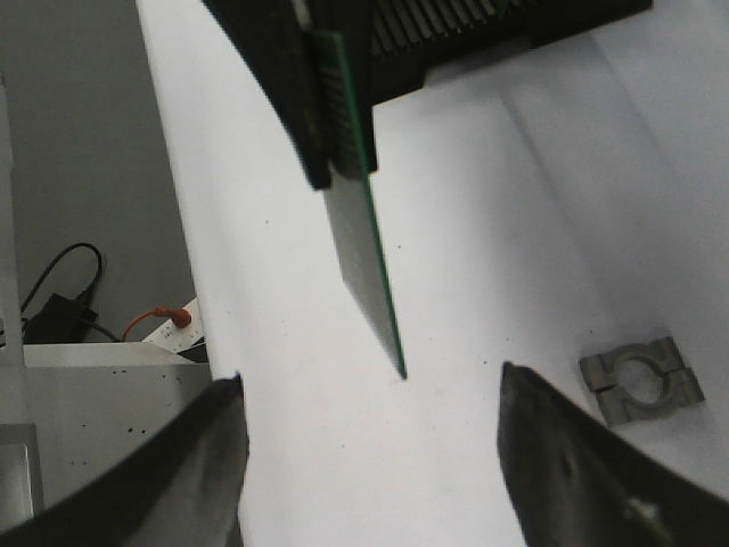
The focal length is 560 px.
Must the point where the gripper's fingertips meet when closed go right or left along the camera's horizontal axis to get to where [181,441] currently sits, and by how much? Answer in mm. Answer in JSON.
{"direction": "left", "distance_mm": 31}

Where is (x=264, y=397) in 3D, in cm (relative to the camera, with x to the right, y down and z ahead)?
(-5.9, 8.5, 34.8)

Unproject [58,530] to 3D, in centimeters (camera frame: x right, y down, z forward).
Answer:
(-3.5, 3.1, 6.6)

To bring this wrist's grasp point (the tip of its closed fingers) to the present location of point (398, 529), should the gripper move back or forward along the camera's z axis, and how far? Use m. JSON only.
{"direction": "forward", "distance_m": 0.194}

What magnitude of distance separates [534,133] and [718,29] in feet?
0.504

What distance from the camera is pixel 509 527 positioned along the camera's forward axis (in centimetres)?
30.4

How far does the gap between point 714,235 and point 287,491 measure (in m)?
0.299

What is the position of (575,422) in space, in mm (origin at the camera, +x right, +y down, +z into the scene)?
(34, 25, 89)

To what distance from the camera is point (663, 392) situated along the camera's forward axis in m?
0.312

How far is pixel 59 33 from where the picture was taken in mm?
1538

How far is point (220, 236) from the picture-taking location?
0.394 metres

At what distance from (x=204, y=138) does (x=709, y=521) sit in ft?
1.359

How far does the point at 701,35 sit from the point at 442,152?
0.201 metres

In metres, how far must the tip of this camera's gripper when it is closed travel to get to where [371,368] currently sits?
0.231

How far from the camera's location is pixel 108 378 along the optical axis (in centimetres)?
70.8

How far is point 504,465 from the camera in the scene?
0.370 ft

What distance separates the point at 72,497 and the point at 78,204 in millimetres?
1416

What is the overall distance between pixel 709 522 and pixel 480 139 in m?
0.352

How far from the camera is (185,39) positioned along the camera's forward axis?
466mm

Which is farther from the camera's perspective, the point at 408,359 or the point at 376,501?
the point at 408,359

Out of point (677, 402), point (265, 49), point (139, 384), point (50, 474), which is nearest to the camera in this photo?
point (265, 49)

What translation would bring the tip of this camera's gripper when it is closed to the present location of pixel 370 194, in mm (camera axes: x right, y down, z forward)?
(-1, -47, 9)

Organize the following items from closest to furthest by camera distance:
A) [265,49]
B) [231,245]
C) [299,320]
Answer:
[265,49] → [299,320] → [231,245]

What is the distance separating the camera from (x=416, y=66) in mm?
401

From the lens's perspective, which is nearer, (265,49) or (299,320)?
(265,49)

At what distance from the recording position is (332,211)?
172mm
